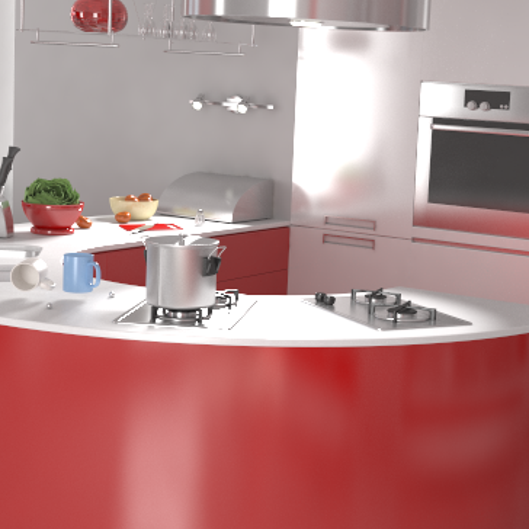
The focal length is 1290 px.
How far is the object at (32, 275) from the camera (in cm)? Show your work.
Edge pixels: (11, 282), (54, 282)
Actual span ≈ 11.8 cm
Apparent span = 54 − 11 = 43 px
Depth = focal length × actual span ÷ apparent span = 1290 × 11.8 ÷ 43 = 354.0 cm
